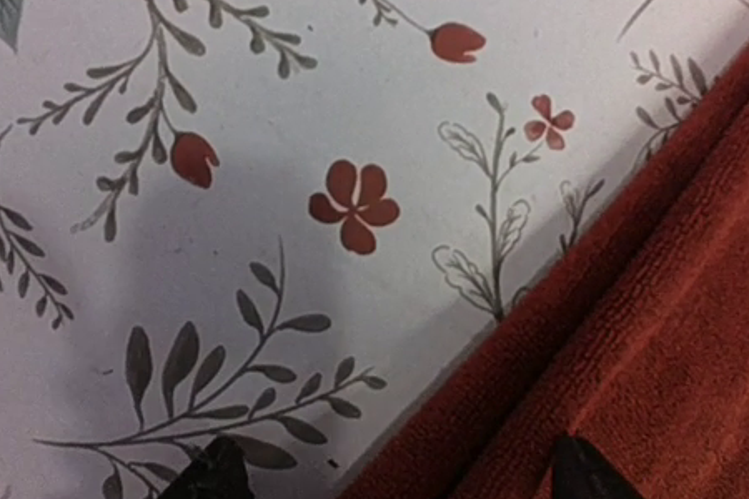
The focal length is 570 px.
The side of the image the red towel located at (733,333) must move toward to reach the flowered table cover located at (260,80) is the left.
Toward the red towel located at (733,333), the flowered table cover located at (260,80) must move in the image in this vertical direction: down.
